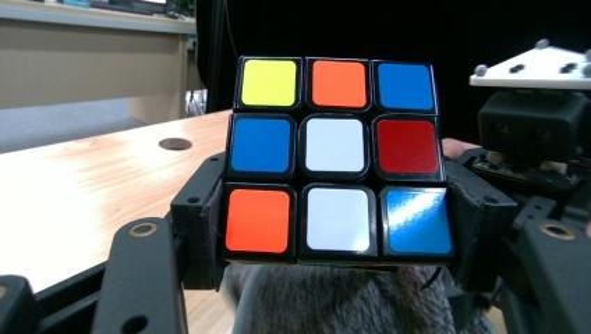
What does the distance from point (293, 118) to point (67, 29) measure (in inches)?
64.40

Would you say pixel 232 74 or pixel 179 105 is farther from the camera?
pixel 179 105

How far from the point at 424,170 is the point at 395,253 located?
0.025 metres

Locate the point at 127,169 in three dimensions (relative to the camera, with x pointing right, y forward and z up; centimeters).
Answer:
(-21.2, 38.0, -0.3)

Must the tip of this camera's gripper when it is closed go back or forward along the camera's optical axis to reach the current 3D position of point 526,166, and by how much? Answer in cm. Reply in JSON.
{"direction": "forward", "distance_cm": 5.9}

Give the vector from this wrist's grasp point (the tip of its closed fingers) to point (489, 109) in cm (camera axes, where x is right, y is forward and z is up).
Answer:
(10.1, 5.9, 3.5)

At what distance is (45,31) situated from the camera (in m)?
1.217

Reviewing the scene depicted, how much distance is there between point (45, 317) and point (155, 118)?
7.109 feet

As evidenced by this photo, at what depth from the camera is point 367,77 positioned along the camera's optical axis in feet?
0.310

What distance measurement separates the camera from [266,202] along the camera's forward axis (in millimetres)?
84

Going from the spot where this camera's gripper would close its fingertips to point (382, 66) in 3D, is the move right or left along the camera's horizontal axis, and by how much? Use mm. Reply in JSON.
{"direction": "right", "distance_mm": 18}

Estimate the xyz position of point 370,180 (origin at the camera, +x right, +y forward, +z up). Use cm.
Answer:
(2.2, 8.8, -0.4)

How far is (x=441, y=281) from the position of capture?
0.117 m

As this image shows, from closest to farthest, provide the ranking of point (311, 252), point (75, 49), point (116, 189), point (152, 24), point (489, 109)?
point (311, 252) < point (489, 109) < point (116, 189) < point (75, 49) < point (152, 24)

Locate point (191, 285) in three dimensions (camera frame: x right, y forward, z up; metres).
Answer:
(-0.027, 0.080, -0.032)

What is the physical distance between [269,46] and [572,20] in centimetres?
107.5

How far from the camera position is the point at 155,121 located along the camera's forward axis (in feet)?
6.619

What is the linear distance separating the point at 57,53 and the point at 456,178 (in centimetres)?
166.5

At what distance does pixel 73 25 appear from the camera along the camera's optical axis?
1.290 m

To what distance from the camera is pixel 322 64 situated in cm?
9.7

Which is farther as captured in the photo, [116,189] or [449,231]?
[116,189]

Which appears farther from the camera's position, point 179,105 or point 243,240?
point 179,105

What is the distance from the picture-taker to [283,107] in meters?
0.093

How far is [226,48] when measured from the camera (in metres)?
1.467

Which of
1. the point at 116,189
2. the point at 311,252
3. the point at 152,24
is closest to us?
the point at 311,252

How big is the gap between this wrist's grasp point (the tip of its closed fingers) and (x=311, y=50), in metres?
1.331

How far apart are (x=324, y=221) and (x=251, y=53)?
1.543 m
